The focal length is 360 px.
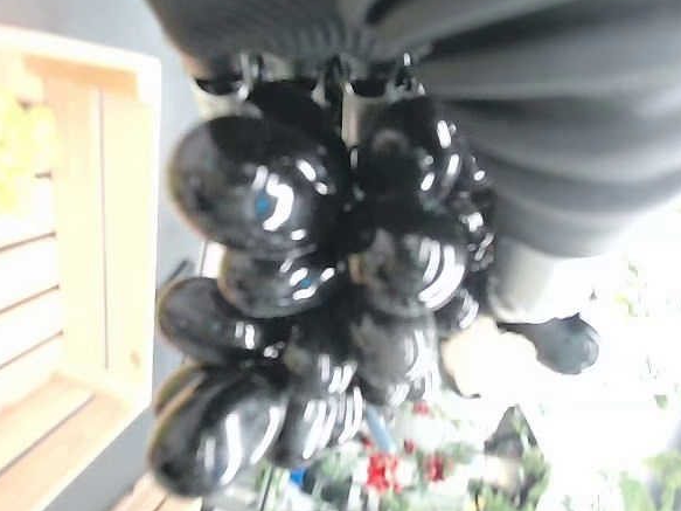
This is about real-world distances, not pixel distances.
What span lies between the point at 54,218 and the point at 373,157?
0.452m

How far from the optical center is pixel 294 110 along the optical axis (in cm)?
7.5

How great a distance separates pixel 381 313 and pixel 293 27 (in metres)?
0.053

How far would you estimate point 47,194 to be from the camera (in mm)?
393

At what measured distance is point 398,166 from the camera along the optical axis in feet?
0.243

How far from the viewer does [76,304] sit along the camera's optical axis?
0.431m

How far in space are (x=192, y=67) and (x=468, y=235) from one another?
72 mm

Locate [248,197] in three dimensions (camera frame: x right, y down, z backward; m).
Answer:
(-0.016, -0.010, -0.063)

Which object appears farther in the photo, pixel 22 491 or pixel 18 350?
pixel 18 350

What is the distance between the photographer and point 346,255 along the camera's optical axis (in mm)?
77

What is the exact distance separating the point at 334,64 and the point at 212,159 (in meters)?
0.047

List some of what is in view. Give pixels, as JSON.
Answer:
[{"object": "crate", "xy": [116, 227]}, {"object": "black grapes", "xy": [313, 309]}]

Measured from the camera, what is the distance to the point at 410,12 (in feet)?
0.153

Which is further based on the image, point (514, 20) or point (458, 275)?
point (458, 275)

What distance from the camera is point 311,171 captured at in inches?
2.68

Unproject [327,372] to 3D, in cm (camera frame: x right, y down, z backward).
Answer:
(-0.3, 2.6, -8.1)

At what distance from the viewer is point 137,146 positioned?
1.160 feet

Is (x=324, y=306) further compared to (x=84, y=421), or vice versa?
(x=84, y=421)
